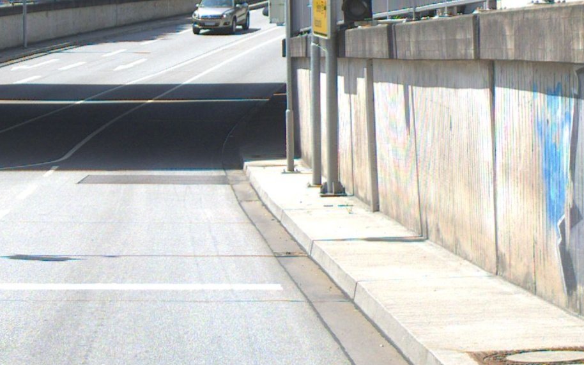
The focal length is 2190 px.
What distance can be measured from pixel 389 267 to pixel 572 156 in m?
4.21

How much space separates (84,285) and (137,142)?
95.7 ft

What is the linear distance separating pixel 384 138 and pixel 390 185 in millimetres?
1864

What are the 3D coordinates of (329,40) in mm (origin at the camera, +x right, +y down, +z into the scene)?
(584, -2187, 34098)

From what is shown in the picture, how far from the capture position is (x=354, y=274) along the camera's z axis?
18208mm

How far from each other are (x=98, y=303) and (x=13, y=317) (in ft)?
4.21

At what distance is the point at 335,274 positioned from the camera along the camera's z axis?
1898cm

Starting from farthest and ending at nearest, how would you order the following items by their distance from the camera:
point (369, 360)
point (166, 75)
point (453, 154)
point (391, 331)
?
point (166, 75) → point (453, 154) → point (391, 331) → point (369, 360)

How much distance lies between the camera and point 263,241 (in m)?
22.9

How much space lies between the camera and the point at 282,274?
18.8m

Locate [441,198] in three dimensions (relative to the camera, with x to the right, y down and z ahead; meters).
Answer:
(1.43, 0.15, 20.94)

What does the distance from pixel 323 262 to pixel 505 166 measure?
4033 mm

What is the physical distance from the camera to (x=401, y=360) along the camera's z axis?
12771mm

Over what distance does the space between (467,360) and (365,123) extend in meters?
17.8

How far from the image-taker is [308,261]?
20706 mm

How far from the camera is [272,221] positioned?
26152 mm

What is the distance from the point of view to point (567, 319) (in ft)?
44.5

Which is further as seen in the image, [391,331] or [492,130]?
[492,130]

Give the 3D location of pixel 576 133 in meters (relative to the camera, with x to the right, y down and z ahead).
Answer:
(1.78, -0.30, 13.82)

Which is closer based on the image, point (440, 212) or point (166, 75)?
point (440, 212)

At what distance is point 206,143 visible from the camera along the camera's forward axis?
46758 millimetres

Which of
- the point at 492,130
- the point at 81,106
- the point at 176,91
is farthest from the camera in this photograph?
the point at 176,91
